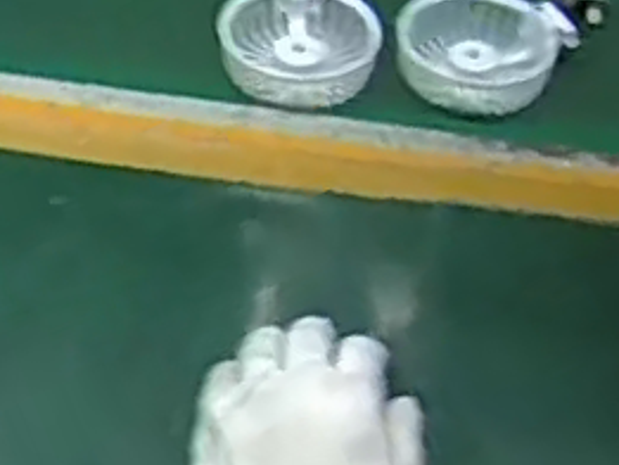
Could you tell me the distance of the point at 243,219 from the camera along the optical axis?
0.69 meters

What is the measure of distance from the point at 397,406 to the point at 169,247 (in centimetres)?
16.1

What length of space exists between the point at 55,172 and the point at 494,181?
0.23 metres

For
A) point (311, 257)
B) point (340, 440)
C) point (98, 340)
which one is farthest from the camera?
point (311, 257)

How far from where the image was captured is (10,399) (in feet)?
1.97

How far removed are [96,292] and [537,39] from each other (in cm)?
27.9

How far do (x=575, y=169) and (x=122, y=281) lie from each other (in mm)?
245

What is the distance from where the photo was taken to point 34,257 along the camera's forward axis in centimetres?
65.4

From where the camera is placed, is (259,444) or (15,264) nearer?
(259,444)

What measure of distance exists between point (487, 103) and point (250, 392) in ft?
0.80

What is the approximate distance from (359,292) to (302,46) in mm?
147

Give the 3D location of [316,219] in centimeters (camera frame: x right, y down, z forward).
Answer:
(0.4, -0.7, 69.0)

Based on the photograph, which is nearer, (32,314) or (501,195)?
(32,314)

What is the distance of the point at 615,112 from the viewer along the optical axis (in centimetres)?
95.1

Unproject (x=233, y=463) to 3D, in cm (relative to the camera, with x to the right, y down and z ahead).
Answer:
(-3.0, 9.2, 54.2)

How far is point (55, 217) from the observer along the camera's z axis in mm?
676

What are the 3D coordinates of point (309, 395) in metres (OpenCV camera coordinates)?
(0.000, 0.065, 0.544)

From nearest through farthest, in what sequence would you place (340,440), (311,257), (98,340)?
1. (340,440)
2. (98,340)
3. (311,257)

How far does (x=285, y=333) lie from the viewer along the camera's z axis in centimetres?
59.0

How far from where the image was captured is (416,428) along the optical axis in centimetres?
57.1

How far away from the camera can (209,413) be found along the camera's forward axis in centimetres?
56.3

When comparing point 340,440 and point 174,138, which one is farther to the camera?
point 174,138

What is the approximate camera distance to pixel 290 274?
68.8cm
